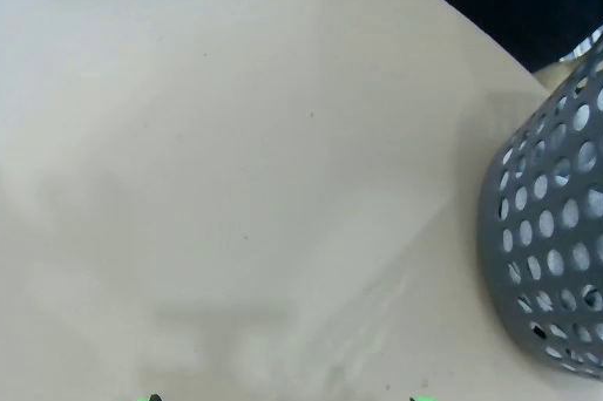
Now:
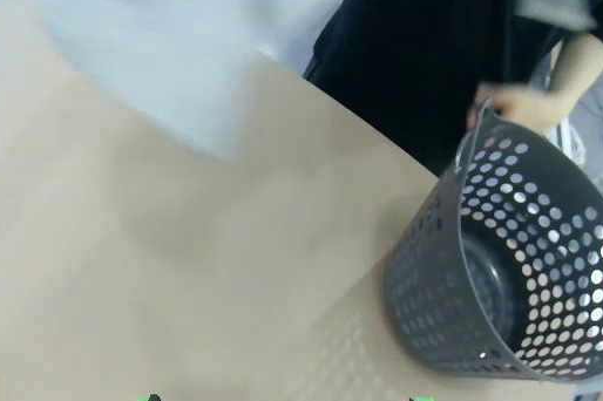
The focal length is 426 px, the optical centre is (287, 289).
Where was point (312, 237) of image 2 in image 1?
[362, 138]
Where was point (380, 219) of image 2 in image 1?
[465, 120]
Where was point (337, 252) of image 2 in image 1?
[403, 166]
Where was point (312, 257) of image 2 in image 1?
[362, 171]
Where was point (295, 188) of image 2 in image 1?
[330, 60]
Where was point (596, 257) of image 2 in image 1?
out of view
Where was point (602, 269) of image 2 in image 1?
out of view
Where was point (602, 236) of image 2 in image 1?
out of view
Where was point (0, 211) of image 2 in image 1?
out of view
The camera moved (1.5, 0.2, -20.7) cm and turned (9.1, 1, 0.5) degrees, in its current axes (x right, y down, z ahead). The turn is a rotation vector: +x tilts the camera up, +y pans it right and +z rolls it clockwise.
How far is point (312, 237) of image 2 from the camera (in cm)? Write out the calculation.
Same point in image 1: (362, 138)
Lens distortion: too large to triangulate
Depth by eye ≈ 49.4 cm
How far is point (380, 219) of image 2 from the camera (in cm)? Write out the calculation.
Same point in image 1: (465, 120)
Lens distortion: too large to triangulate
Depth by eye ≈ 51.9 cm
